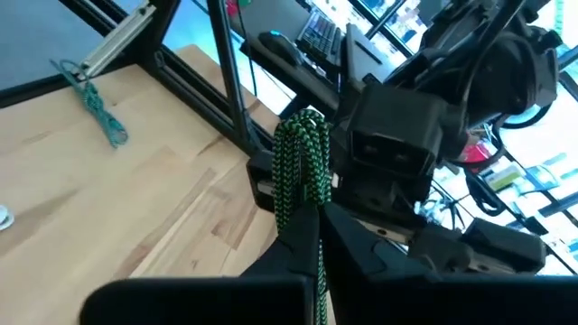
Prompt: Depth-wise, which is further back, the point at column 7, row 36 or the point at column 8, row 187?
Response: The point at column 7, row 36, by depth.

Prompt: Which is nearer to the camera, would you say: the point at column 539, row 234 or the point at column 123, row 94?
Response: The nearer one is the point at column 123, row 94.

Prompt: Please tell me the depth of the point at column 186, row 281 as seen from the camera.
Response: It's 3.6 cm away.

